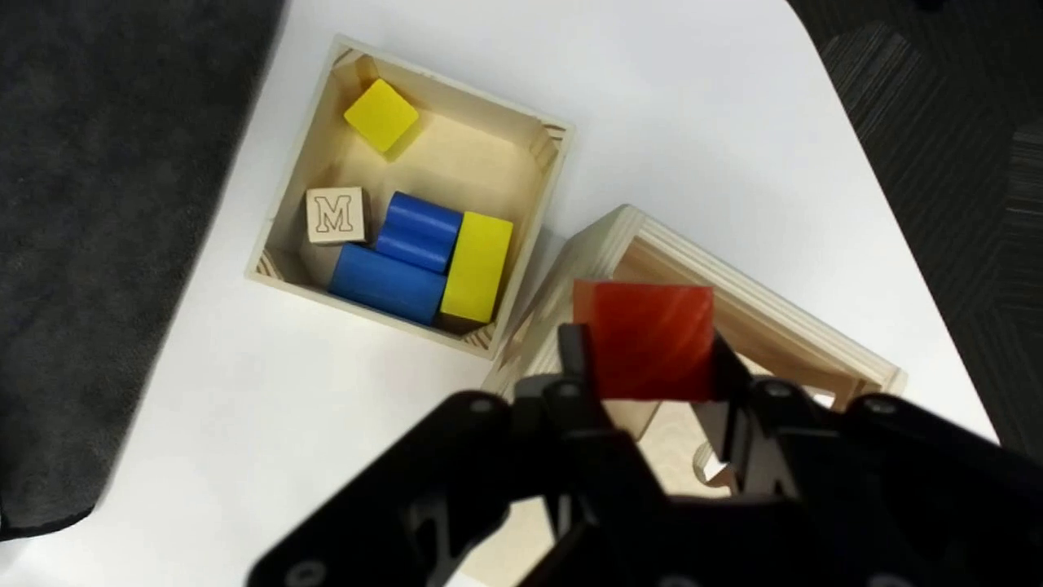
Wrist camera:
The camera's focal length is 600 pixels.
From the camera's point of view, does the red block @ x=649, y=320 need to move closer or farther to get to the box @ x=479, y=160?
Farther
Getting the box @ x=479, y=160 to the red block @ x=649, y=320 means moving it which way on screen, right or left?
Right
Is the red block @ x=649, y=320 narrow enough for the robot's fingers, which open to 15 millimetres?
Nope
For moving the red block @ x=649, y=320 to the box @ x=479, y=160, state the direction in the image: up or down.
Up
